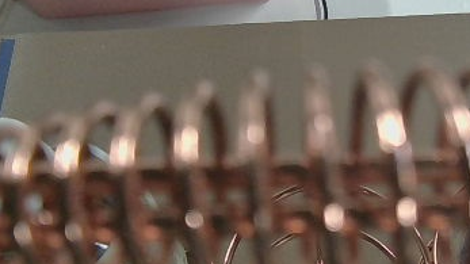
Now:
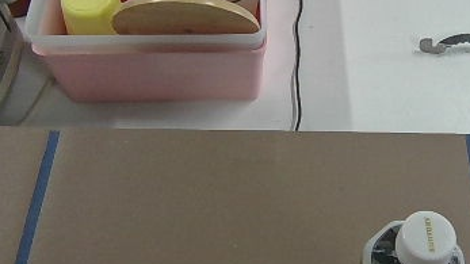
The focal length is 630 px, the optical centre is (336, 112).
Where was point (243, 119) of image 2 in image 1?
[255, 19]
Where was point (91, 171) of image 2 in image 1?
[58, 86]
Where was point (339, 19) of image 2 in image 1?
out of view
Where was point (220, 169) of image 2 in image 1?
[230, 74]
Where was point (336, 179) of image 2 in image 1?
[386, 75]
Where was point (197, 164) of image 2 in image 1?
[198, 69]
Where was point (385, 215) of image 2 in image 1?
hidden
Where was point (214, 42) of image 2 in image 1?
out of view
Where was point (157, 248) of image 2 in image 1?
hidden
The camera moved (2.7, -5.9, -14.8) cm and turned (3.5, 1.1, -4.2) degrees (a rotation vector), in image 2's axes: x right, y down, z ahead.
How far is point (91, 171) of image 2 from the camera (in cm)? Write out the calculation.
Same point in image 1: (58, 86)
Lens distortion: small
Corrected for the turn = (58, 86) rotated by (-3.5, -1.1, 4.2) degrees = (45, 104)
Parallax in y = 104 − 171 = -67 px
Pixels from centre = 104 − 112 = -8 px
Depth = (focal length × move down − pixels from centre × move ahead) ÷ parallax = (630 × (-5.9) − (-8) × (-14.8)) ÷ (-67) = (-3717 − 118.4) ÷ (-67) = -3835.4 ÷ (-67) = 57.2 cm
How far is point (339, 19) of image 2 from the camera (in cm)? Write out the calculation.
Same point in image 1: out of view, so can't triangulate
Depth by eye ≈ 83.0 cm
